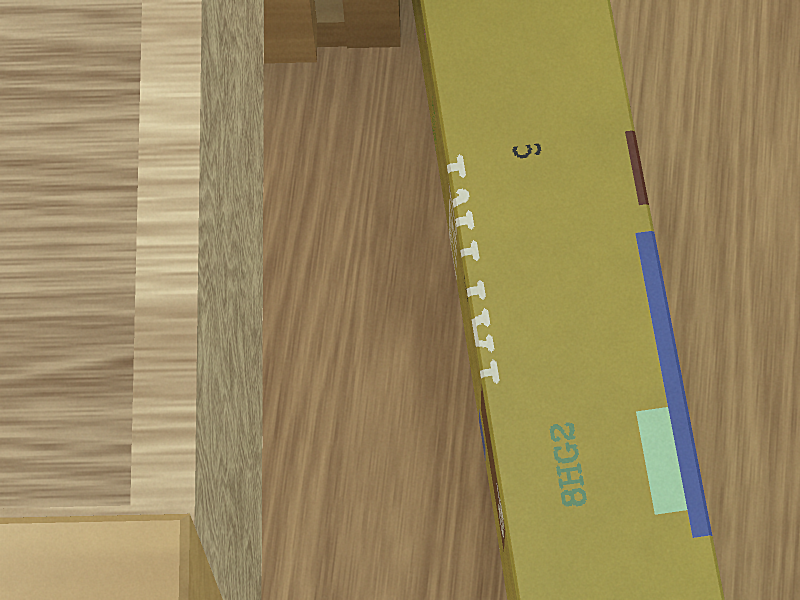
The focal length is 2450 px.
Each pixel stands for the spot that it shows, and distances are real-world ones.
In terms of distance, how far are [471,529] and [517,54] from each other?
11.4 cm

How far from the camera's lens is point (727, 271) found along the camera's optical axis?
1.988 ft

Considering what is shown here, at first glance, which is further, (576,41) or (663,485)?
(576,41)

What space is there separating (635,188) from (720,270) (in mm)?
45

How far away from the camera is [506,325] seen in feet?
1.844

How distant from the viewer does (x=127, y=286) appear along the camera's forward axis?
428 millimetres

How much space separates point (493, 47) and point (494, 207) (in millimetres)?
42

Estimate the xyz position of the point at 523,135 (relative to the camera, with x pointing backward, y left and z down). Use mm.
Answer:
(-578, -29, -39)

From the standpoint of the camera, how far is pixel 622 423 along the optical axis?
1.815 ft

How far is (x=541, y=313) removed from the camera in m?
0.563

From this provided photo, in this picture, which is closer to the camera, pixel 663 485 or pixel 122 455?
pixel 122 455

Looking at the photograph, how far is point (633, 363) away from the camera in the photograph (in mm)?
558

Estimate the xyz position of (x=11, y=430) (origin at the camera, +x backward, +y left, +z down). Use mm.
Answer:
(-419, 67, 22)

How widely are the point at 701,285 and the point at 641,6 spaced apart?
0.078 metres

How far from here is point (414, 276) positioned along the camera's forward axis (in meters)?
0.607

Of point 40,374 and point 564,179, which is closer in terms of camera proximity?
point 40,374

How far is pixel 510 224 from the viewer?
22.47 inches

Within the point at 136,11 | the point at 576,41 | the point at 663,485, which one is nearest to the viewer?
the point at 136,11

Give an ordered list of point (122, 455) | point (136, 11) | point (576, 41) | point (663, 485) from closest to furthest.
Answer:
point (122, 455), point (136, 11), point (663, 485), point (576, 41)

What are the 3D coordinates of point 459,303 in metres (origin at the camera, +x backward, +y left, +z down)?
(-0.604, -0.015, 0.001)

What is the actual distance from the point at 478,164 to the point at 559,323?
0.144 ft

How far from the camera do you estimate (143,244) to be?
0.315 m

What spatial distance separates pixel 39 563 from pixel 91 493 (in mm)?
141
